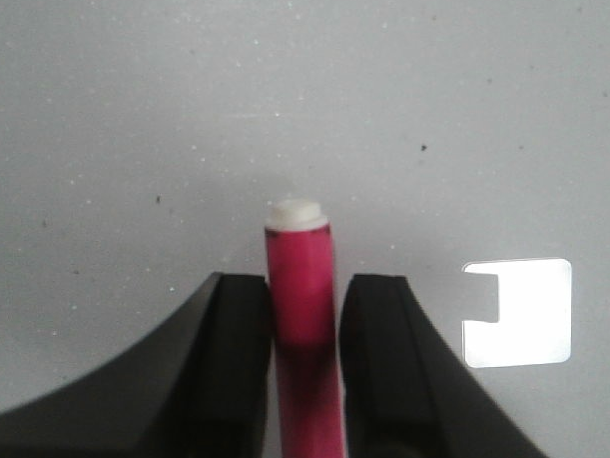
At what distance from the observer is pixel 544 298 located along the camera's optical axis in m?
0.133

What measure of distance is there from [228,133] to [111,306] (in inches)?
2.22

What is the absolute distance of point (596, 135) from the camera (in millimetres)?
126

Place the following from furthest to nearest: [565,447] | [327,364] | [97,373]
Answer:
[565,447] > [327,364] > [97,373]

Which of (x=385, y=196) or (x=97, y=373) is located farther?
(x=385, y=196)

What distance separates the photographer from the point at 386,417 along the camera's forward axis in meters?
0.072

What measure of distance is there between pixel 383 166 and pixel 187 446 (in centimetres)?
8.1

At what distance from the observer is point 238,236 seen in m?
0.131

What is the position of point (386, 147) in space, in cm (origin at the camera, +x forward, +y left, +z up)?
(12.7, -2.1, 2.1)

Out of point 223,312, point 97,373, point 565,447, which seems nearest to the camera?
point 97,373

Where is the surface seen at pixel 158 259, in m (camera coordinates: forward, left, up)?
(0.132, 0.039, -0.008)

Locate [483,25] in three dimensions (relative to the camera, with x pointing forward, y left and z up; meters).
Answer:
(0.121, -0.045, 0.051)

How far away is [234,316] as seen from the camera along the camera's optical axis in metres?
0.097

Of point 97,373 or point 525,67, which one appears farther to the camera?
point 525,67

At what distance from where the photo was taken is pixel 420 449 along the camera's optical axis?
7.1 cm

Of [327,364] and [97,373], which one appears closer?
[97,373]

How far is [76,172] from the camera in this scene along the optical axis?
0.424 feet

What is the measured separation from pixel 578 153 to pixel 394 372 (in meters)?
0.084

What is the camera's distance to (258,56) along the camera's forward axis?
0.405 feet

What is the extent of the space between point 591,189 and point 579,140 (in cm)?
1.3

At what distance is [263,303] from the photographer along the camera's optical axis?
106 millimetres

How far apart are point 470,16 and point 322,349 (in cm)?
9.0

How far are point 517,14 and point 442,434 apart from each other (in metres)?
0.103
